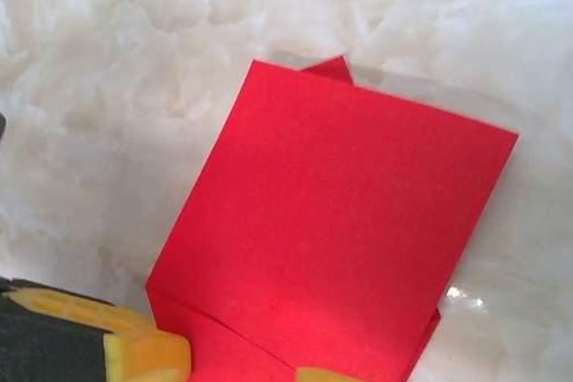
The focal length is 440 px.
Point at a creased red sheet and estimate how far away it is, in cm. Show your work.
Pixel: (316, 243)
Edge pixels: (175, 227), (427, 338)
Span in the image = √((427 − 175)² + (338 − 227)²) = 275 px
Actual span ≈ 10.5 cm
Distance = focal length × actual span / span in the image = 440 × 10.5 / 275 = 16.8 cm
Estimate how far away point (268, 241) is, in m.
0.165
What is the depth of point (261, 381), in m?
0.160
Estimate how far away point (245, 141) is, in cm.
17.5
